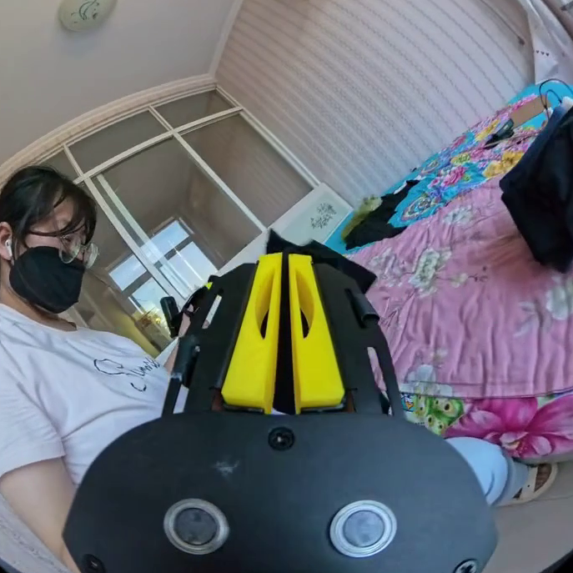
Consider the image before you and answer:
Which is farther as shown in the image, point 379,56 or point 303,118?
point 303,118

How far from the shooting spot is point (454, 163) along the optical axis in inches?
44.35

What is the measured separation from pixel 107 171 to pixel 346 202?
8.406 ft

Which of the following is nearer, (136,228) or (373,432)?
(373,432)

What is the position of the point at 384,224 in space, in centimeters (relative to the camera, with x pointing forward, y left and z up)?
(138.0, -62.2, 37.6)

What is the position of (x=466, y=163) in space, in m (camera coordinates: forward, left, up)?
(0.999, -1.053, 0.662)

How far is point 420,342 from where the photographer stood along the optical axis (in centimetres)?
52.6

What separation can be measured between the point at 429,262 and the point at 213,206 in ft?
6.501

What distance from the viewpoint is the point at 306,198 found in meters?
2.354

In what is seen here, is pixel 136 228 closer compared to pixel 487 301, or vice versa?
pixel 487 301

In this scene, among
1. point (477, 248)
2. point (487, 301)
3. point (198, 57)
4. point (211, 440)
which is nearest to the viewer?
point (211, 440)

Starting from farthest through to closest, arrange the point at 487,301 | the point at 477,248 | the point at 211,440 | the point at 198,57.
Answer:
the point at 198,57
the point at 477,248
the point at 487,301
the point at 211,440

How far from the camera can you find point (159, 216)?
6.211ft

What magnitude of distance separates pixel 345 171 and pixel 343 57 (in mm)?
1177

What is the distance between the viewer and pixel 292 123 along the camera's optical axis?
2.185 m

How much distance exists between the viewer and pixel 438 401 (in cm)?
39.5

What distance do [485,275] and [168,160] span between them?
256.4 cm

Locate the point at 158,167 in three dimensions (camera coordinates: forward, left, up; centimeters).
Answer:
(190.1, 126.0, 114.1)

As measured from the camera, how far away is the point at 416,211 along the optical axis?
1.143m

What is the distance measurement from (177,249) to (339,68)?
7.351 ft

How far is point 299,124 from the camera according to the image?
2.156m

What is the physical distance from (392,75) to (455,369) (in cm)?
219.7

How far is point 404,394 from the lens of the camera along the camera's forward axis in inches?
18.73
